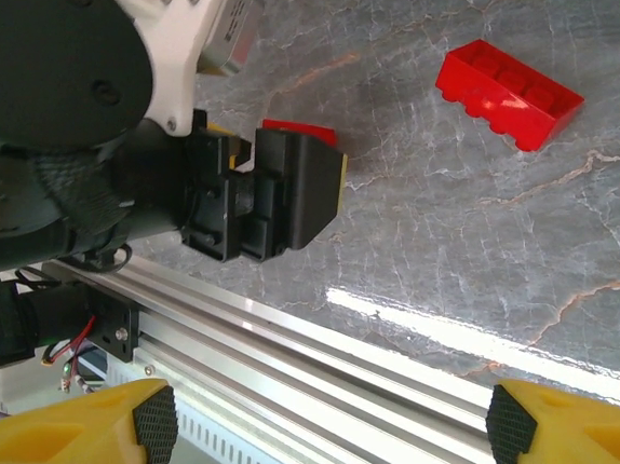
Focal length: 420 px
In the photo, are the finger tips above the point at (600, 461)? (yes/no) yes
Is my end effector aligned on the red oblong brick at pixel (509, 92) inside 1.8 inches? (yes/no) no
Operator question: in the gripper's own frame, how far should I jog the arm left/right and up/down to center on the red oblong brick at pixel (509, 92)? 3.3 inches right and 1.9 inches up
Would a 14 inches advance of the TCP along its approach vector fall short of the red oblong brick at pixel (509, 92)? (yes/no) no
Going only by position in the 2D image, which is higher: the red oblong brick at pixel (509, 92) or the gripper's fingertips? the red oblong brick at pixel (509, 92)
